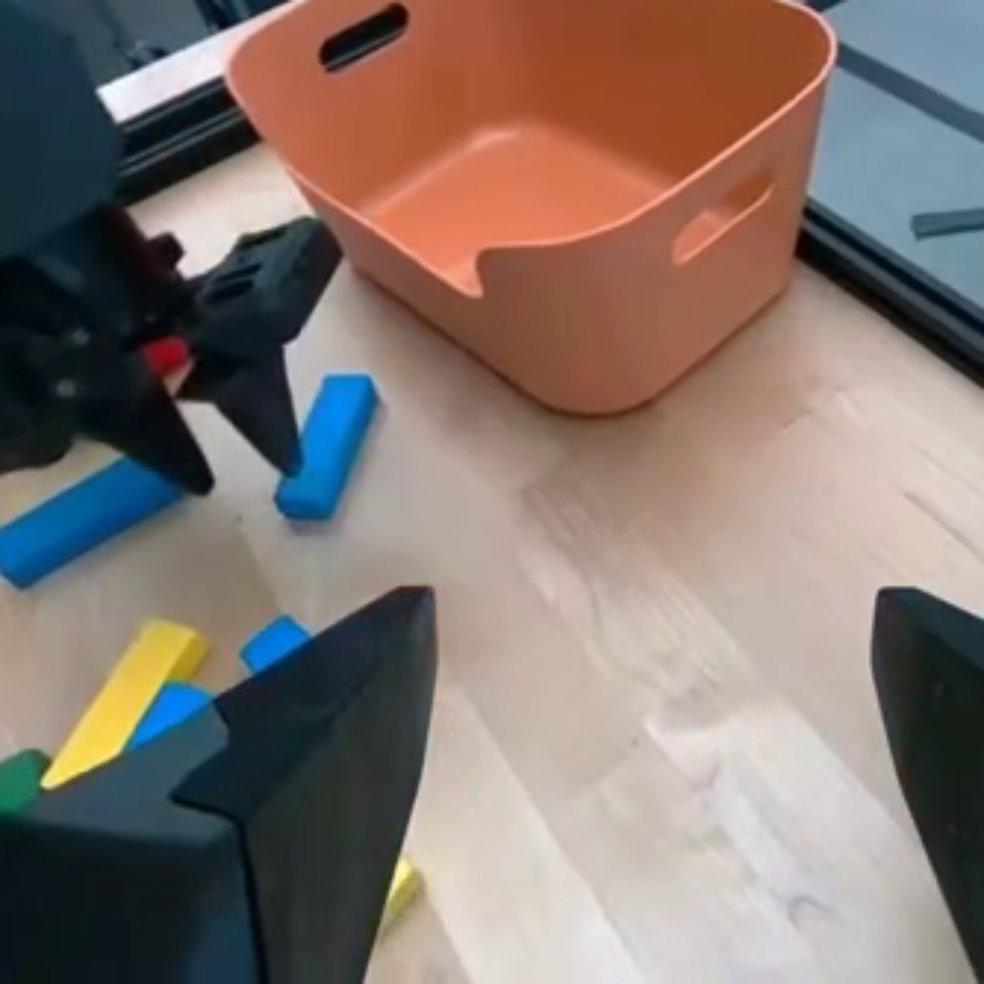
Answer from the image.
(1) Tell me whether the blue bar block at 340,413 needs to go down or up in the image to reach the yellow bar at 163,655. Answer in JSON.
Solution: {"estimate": "down"}
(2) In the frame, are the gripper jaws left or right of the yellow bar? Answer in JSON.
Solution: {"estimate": "right"}
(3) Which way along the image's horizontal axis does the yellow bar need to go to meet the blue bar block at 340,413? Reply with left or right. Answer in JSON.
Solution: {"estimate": "right"}
